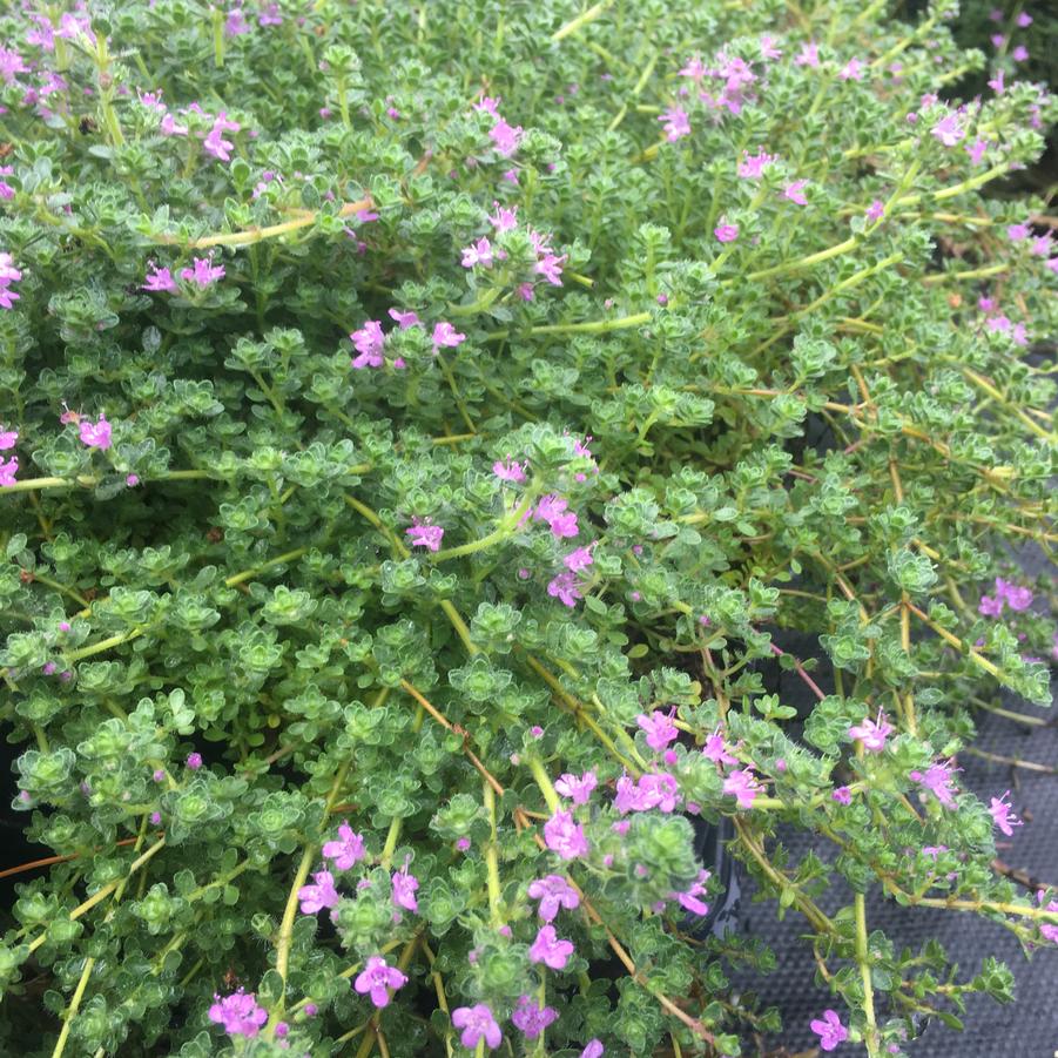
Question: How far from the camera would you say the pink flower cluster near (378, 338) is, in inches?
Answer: 10.6 in

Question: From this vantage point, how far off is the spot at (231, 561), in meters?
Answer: 0.263 m

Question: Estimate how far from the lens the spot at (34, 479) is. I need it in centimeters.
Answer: 25.7 cm

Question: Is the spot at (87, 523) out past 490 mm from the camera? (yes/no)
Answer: no

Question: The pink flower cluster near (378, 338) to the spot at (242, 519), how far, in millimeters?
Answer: 41 mm

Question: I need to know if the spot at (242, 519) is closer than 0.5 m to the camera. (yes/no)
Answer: yes

